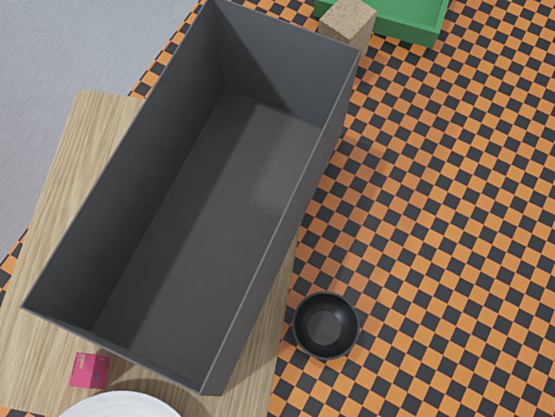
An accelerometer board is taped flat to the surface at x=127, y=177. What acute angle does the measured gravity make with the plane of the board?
0 degrees
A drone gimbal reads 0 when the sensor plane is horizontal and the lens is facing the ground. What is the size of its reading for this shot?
20 degrees
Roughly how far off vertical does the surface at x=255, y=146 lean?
90 degrees
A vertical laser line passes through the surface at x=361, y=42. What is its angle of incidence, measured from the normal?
90 degrees
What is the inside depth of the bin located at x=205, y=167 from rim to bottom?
0.194 meters
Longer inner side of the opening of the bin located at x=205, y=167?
0.392 meters
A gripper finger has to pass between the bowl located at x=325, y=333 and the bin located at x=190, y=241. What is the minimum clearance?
0.041 meters
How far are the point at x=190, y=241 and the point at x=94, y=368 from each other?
0.198 meters
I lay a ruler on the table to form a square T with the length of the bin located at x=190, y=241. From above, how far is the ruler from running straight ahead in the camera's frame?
66 degrees
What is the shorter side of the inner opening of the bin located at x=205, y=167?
0.185 meters
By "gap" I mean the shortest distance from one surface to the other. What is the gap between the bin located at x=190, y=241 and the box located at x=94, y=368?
0.016 meters
